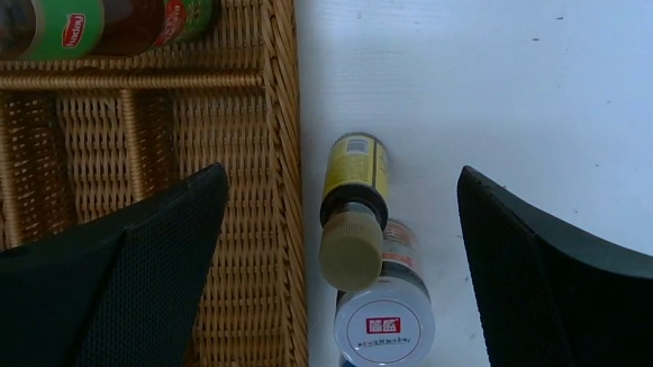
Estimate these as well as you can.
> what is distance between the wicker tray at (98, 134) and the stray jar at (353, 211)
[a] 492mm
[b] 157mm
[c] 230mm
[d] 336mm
c
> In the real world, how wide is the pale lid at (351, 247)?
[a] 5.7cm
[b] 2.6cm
b
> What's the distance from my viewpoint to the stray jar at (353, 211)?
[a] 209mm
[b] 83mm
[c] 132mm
a
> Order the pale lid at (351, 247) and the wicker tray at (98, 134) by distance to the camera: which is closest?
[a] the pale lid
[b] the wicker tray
a
